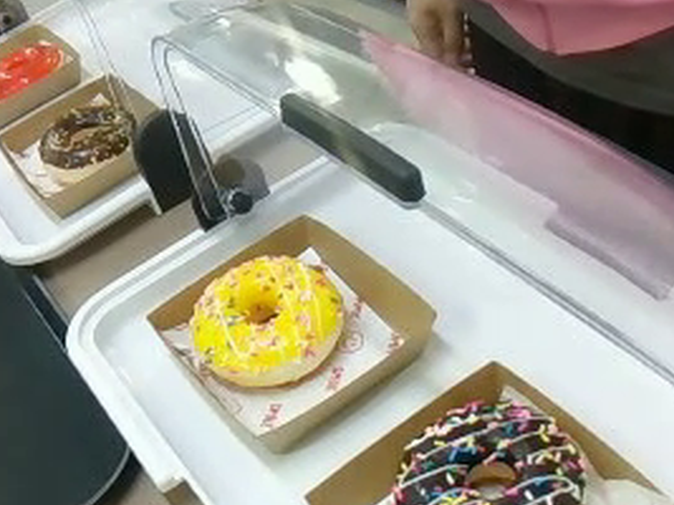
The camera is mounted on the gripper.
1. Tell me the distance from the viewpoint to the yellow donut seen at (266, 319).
56cm.
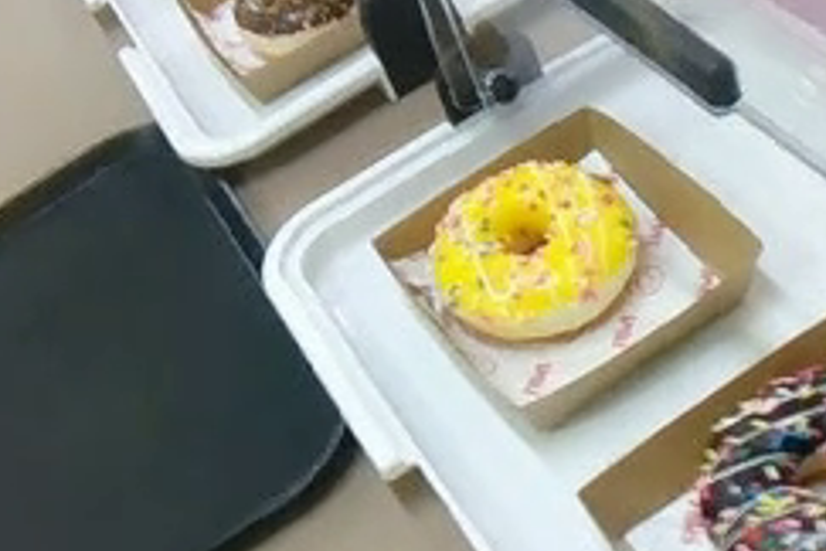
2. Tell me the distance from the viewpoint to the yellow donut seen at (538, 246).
57cm.
